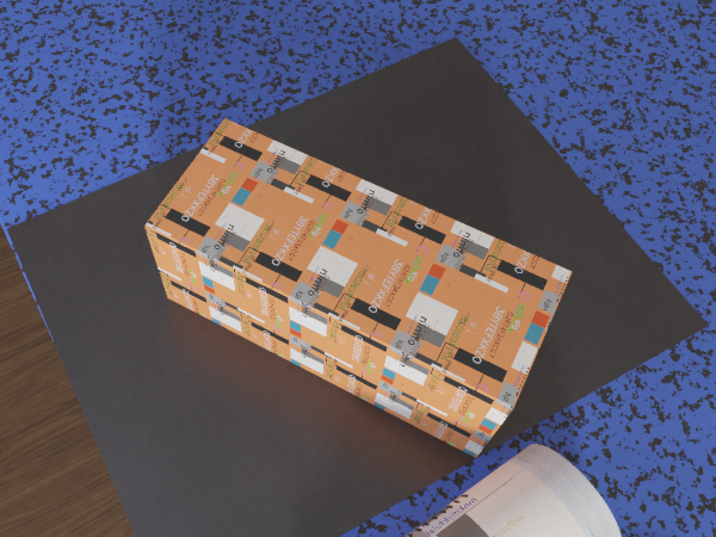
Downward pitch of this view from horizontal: 62 degrees
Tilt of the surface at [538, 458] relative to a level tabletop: 48 degrees
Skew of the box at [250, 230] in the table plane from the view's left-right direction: 27 degrees
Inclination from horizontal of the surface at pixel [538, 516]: 5 degrees
